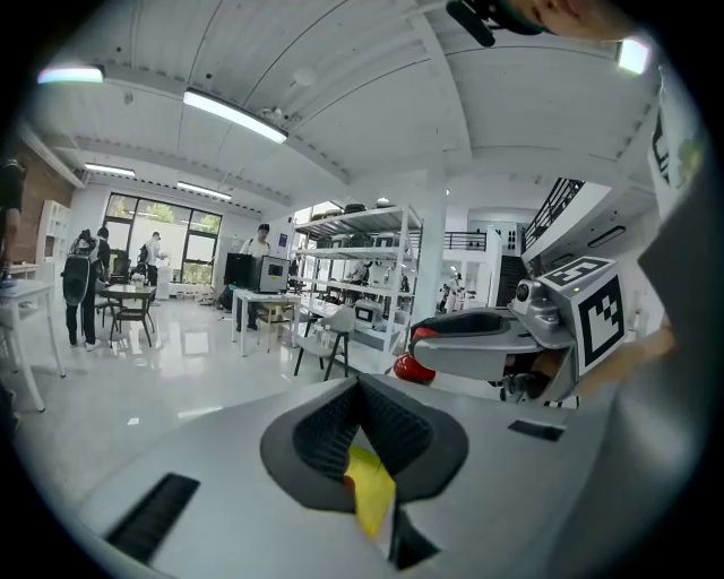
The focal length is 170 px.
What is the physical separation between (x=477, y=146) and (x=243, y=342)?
12.441ft

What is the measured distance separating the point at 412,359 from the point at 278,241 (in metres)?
6.80

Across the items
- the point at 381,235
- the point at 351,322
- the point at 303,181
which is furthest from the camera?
the point at 303,181

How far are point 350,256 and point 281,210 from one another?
3.48m

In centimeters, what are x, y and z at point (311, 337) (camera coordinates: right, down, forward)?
(-53.4, 51.9, 171.4)

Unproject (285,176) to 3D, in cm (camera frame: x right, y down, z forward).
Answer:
(-154.3, -224.0, 290.4)

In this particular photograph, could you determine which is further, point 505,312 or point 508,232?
point 508,232

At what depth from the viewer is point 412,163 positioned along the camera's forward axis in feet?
6.70

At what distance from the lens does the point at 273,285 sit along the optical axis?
2.13m

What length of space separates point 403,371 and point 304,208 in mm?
4444

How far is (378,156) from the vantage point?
215.3 centimetres

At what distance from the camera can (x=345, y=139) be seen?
6.106ft

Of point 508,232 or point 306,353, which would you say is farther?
point 508,232

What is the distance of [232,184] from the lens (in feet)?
9.21

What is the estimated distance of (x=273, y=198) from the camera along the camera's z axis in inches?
143.79

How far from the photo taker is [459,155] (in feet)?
5.54

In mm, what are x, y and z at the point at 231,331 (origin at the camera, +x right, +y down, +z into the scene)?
(-2226, 743, 2436)

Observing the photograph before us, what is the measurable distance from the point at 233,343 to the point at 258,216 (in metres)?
4.56

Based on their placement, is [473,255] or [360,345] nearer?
[360,345]

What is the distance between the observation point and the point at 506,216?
6.74m

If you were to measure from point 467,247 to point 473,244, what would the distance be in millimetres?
503

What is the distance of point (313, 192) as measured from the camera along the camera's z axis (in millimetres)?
3455

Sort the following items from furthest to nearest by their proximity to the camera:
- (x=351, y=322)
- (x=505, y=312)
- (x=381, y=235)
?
(x=381, y=235) > (x=351, y=322) > (x=505, y=312)
